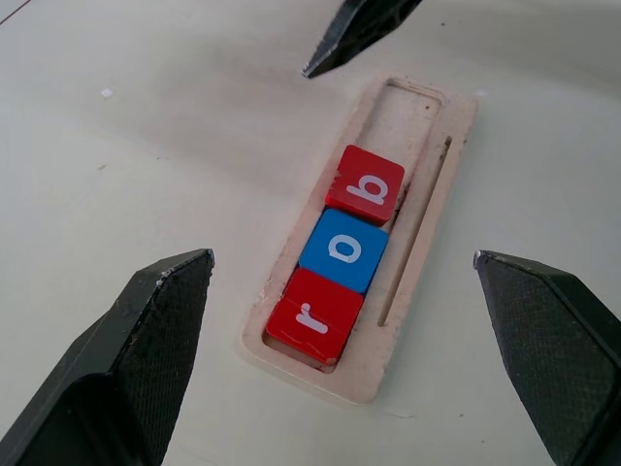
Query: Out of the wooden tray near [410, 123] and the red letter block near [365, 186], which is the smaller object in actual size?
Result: The red letter block
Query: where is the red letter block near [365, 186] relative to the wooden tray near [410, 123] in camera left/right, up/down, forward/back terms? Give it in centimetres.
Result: Left: 2.8 cm, down: 3.7 cm and back: 2.6 cm
